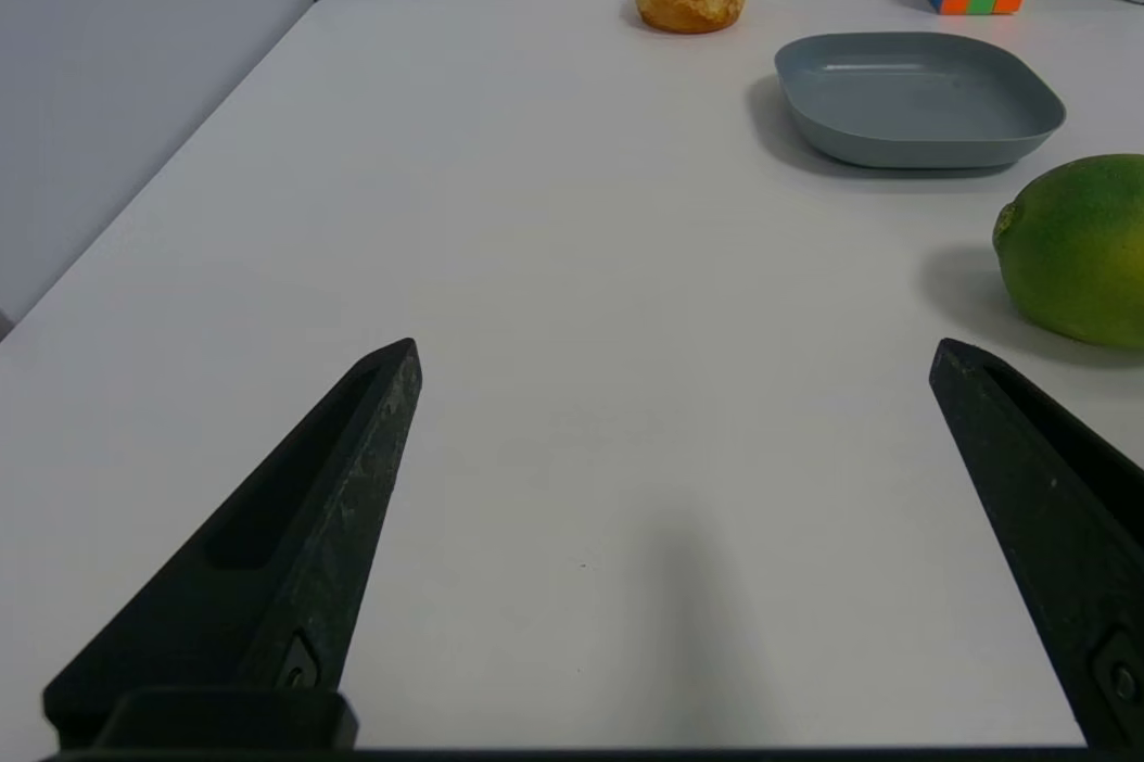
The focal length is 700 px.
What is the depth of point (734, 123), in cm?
38.0
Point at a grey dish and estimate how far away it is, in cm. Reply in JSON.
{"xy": [905, 98], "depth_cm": 38.8}
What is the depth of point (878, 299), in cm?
27.0
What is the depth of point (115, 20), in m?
0.334
